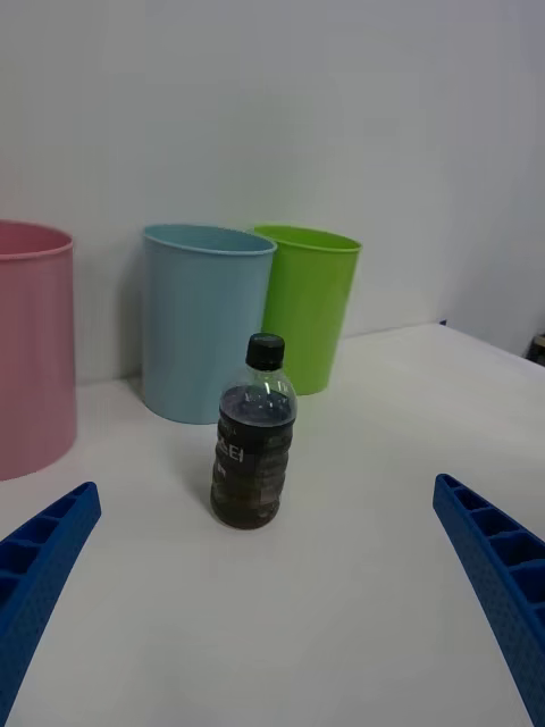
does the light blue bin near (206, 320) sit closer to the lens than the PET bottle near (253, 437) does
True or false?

False

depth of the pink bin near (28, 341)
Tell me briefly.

0.394 metres from the camera.

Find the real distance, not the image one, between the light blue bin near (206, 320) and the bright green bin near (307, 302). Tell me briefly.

Just about 0.159 metres.

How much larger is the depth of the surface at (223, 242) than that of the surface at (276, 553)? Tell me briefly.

That's about 0.203 metres.

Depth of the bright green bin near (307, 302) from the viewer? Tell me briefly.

I'd estimate 0.600 metres.

